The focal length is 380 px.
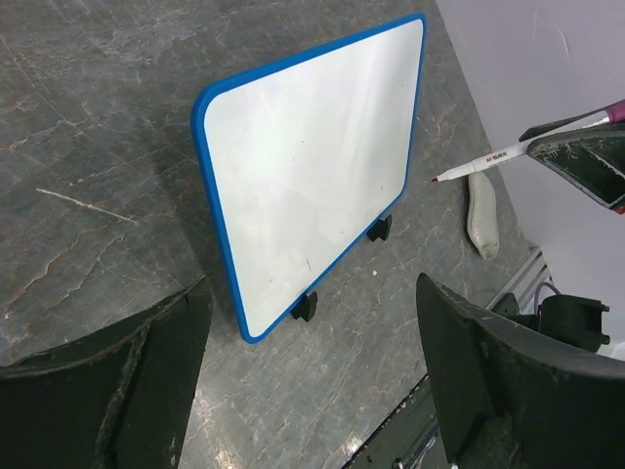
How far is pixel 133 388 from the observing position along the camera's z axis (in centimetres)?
8.4

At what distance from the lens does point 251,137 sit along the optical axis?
0.232 metres

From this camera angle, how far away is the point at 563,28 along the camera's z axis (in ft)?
2.180

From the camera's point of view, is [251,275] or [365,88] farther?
[365,88]

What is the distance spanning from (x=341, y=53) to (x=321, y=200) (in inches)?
4.58

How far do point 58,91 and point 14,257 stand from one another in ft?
0.422

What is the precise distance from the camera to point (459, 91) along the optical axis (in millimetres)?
734

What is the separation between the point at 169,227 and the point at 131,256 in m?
0.039

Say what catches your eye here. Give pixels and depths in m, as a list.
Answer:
- marker (508, 151): 0.291 m

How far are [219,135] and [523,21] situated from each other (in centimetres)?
73.5

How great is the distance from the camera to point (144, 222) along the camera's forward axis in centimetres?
30.6

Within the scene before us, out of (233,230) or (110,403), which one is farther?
(233,230)

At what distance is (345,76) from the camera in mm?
296

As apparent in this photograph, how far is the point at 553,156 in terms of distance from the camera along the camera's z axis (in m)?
0.280

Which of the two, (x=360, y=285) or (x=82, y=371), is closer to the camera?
(x=82, y=371)

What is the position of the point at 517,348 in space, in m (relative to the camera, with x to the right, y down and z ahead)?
(0.041, 0.023, 0.079)

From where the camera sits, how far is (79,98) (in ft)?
0.966

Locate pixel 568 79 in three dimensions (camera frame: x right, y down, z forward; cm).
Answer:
(45.1, -28.0, 68.2)
